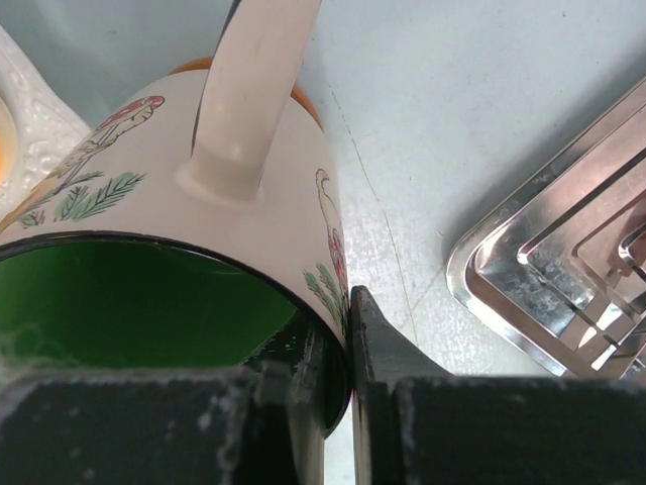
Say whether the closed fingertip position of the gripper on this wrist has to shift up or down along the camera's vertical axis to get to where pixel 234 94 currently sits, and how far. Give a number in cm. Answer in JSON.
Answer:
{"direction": "up", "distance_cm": 4.7}

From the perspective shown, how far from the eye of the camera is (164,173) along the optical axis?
0.10 meters

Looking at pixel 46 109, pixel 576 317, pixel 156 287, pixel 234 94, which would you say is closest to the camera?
pixel 234 94

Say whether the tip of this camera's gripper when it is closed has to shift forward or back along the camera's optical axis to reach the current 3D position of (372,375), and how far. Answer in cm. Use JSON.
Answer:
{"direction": "back", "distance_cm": 7.3}

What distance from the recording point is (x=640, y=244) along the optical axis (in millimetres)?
254

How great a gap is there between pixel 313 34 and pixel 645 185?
0.652ft

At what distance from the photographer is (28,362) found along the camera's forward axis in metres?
0.13

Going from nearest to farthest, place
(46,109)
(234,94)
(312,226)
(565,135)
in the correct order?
(234,94)
(312,226)
(46,109)
(565,135)

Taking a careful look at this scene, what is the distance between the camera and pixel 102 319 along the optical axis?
14.6 centimetres

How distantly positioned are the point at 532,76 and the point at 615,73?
41 mm

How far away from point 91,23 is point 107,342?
0.14 metres

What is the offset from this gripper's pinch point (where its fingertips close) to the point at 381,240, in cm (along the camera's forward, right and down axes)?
(10.1, 2.8, -1.9)

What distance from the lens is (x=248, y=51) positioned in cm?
8.1

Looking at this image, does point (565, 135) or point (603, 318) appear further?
point (603, 318)

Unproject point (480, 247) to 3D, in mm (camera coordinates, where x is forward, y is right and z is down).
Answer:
(246, 91, 3)

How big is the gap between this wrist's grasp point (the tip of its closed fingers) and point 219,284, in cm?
4.8

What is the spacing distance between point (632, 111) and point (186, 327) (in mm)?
231

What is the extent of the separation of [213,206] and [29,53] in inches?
6.44

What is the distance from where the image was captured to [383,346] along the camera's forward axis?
0.09 m

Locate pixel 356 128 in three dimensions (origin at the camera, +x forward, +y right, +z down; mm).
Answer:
(216, 17, -56)

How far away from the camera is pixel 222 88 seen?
8.4 cm

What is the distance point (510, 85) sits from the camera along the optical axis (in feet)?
0.68

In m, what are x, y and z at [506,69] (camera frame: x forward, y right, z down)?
(0.202, 0.087, -0.082)

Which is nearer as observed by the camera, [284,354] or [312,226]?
[284,354]

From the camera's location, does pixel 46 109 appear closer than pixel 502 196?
Yes

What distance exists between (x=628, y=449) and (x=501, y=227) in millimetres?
229

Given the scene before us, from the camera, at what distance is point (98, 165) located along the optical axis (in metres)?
0.10
